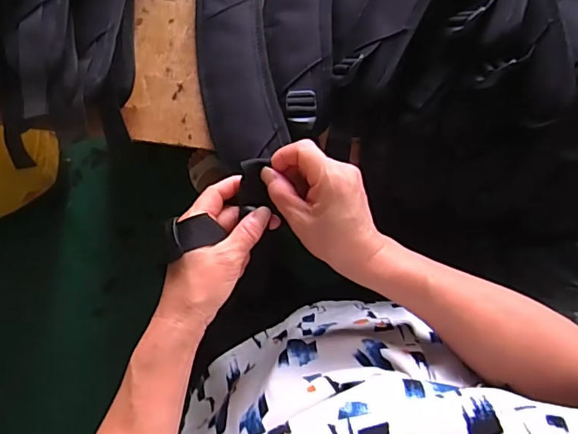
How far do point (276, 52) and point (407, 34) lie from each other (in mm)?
129

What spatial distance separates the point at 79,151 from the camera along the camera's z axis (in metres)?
1.116

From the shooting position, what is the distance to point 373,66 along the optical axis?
17.03 inches

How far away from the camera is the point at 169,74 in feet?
1.538

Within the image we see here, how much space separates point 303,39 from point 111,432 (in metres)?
0.373

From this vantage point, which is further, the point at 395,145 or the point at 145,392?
the point at 395,145

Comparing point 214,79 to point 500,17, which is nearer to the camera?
point 500,17

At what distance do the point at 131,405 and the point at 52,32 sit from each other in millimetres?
327

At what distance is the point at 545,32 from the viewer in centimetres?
39.3

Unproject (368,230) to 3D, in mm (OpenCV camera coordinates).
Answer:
(61, 8, 381)

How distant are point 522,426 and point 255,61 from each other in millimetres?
349

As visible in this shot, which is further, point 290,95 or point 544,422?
point 290,95

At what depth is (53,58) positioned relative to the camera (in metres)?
0.410

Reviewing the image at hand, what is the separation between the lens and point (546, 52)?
390mm

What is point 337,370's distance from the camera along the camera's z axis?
1.292ft

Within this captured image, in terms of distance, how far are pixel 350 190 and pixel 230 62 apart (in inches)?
7.55

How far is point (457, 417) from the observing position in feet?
0.871

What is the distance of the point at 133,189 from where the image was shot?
44.47 inches

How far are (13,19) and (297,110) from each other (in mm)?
281

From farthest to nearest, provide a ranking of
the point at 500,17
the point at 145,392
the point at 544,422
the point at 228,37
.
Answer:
the point at 228,37 > the point at 500,17 > the point at 145,392 > the point at 544,422

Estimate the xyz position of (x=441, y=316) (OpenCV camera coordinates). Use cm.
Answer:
(11.3, 7.2, 38.2)

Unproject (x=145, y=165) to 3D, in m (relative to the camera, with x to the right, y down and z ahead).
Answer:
(-0.350, -0.128, 1.120)

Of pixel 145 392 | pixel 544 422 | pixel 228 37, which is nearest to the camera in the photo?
pixel 544 422
